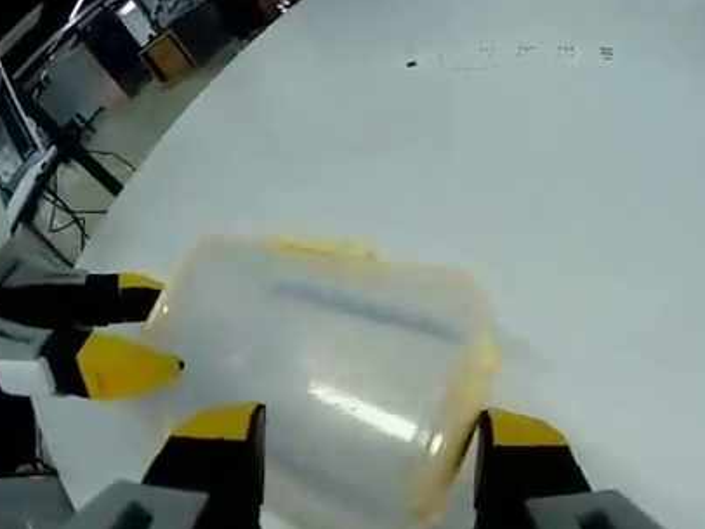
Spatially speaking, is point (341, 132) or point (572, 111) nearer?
point (572, 111)

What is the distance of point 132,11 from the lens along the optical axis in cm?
404.7

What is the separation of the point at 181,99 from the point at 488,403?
13.384 feet

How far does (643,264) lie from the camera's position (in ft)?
0.52

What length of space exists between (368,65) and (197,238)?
0.29m

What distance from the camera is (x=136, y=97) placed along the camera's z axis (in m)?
4.75

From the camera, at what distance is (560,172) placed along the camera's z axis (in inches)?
8.41

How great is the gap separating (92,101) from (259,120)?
20.450 ft

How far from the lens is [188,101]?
10.277 ft

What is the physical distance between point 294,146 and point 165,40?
187.99 inches

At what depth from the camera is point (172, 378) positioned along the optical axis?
0.15m

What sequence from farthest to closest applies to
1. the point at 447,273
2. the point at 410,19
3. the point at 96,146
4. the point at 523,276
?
the point at 96,146 → the point at 410,19 → the point at 447,273 → the point at 523,276

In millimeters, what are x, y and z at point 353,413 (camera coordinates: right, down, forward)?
(0, 75, 172)

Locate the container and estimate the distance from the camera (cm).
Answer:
(327, 372), 19.3 cm

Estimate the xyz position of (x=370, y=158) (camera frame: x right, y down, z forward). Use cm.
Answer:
(1.5, -8.9, 30.0)

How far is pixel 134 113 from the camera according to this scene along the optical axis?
4.12 metres

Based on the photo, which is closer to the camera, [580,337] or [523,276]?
[580,337]

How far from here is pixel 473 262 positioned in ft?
0.69
